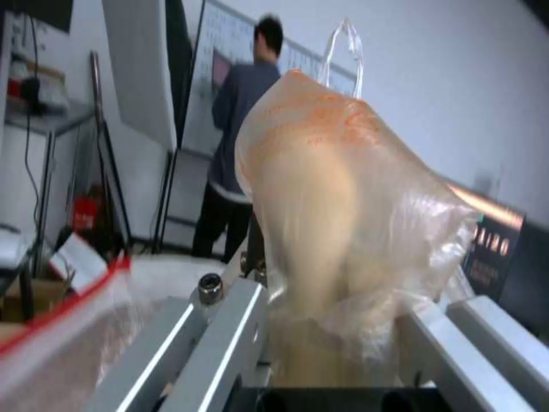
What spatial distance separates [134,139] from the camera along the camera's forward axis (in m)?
2.48

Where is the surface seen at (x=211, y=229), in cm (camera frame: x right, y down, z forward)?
(-44.9, 13.8, 198.7)

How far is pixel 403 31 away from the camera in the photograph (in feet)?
10.04

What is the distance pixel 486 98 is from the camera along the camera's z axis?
3.56 m

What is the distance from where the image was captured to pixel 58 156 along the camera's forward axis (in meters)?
1.59

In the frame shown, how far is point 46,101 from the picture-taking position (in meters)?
1.58

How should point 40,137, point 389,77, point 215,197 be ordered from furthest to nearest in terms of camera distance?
1. point 389,77
2. point 215,197
3. point 40,137

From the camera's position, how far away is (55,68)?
2.17m

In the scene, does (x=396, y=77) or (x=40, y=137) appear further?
(x=396, y=77)

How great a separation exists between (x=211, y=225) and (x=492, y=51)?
147.14 inches

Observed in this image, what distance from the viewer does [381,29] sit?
2990 millimetres

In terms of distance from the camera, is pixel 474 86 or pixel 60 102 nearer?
pixel 60 102

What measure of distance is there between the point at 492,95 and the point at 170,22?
4.00 metres

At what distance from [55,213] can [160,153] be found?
959 mm

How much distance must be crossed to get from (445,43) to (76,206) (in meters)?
3.94

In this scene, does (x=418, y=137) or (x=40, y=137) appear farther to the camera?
(x=418, y=137)

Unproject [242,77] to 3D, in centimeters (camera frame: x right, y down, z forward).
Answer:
(-19.8, -56.5, 167.7)

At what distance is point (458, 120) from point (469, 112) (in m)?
0.17

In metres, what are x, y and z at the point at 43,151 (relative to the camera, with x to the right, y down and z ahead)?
(-1.173, -0.197, 1.409)

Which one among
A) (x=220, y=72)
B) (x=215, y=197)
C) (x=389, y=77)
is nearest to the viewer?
(x=215, y=197)

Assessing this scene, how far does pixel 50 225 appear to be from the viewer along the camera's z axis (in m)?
1.71

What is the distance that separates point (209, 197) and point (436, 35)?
2.94m

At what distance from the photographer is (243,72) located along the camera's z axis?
1.68 meters
